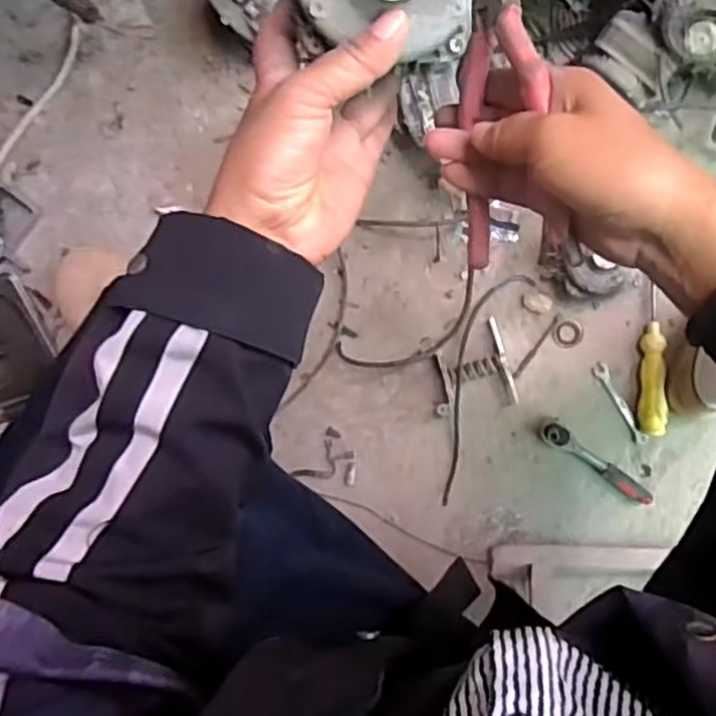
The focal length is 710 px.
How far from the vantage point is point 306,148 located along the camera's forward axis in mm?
312

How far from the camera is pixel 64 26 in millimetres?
808

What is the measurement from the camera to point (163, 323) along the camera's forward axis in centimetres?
30.8

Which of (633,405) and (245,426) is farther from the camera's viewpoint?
(633,405)

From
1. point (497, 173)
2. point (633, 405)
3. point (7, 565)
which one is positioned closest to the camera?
point (7, 565)

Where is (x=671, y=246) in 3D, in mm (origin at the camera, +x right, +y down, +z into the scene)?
(137, -48, 289)

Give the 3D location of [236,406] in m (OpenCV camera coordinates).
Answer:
(-0.050, 0.021, 0.318)

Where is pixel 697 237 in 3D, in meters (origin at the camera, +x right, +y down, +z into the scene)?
(0.144, -0.051, 0.280)

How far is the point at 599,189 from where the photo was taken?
0.292 m

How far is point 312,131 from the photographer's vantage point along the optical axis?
0.311 m

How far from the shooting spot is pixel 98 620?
0.297 m

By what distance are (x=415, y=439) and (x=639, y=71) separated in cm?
45.0

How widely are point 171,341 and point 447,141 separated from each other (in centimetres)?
17.5

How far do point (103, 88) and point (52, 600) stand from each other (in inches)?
26.58

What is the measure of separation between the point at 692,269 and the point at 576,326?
0.487 meters

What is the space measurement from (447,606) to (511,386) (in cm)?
33.8

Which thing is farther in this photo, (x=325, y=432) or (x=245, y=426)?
(x=325, y=432)

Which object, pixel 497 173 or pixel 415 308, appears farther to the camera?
pixel 415 308

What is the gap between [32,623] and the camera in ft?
0.925

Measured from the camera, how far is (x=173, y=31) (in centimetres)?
78.9

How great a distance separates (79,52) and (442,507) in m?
0.642

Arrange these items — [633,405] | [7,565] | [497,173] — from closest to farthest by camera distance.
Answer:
1. [7,565]
2. [497,173]
3. [633,405]

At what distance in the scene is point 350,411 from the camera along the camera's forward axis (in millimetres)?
816
